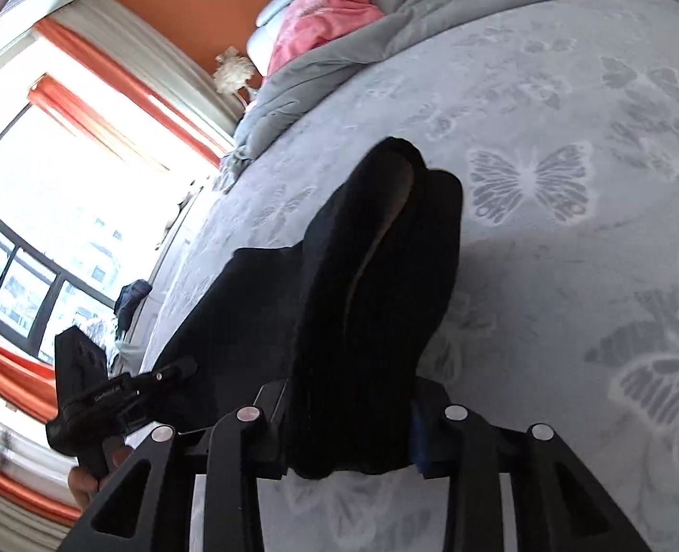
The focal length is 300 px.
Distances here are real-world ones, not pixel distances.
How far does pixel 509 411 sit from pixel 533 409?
1.5 centimetres

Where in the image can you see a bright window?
[41, 237]

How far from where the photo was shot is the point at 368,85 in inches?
23.09

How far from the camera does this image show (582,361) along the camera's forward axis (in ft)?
0.40

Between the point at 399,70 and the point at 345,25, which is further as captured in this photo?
the point at 345,25

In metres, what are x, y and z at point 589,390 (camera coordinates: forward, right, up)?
(0.111, 0.138, -0.063)

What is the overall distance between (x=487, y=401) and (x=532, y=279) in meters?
0.09

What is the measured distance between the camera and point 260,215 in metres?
0.53

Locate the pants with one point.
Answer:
(378, 281)

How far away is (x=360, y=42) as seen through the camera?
2.062 ft

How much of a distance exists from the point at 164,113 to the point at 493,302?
1925mm

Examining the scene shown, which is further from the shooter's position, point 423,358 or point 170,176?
point 170,176

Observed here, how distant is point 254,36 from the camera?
48.46 inches

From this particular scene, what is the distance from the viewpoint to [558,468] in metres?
0.05

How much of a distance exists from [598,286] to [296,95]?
84.9cm

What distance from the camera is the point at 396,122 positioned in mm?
399

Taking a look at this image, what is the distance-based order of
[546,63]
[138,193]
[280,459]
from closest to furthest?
[280,459] → [546,63] → [138,193]

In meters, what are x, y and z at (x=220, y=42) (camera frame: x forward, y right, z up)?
(1.444, -0.846, 1.608)

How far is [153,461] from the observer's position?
54 mm
